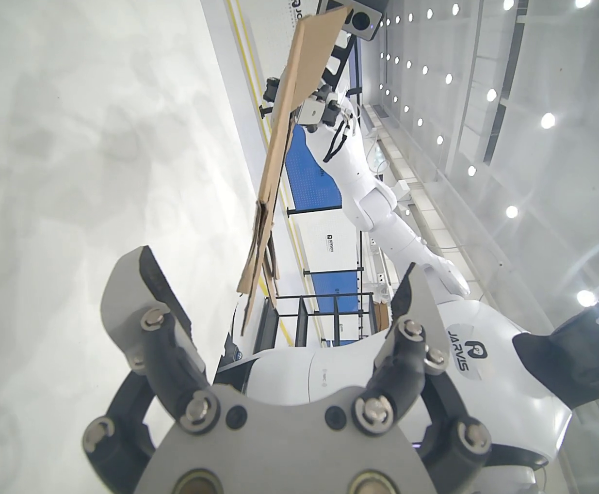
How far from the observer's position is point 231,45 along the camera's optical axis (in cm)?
213.7

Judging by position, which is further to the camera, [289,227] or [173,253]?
[289,227]

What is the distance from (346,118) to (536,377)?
1.676 ft

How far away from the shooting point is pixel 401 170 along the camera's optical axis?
231.35 inches

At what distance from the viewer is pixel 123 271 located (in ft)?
0.266

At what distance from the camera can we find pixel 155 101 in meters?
0.324

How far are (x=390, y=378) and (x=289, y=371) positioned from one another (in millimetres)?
571

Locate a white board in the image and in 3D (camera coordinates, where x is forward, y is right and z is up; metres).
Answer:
(296, 5), at (2.150, -0.028, 2.333)

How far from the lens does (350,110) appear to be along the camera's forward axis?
0.342m

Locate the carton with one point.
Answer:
(283, 139)

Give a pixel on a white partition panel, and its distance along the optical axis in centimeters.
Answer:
[330,244], 402.0 centimeters

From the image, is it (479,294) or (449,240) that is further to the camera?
(449,240)

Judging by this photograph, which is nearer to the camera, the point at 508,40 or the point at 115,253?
the point at 115,253

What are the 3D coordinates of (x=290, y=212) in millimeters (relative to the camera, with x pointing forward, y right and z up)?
(3619, -145, 531)

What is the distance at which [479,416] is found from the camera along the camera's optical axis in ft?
1.100

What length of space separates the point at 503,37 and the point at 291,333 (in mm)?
5213

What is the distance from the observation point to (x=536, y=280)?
10.393 ft

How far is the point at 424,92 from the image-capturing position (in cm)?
507.0

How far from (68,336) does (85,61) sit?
0.281m

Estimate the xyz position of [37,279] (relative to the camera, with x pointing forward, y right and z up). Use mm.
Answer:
(168, -216, -26)
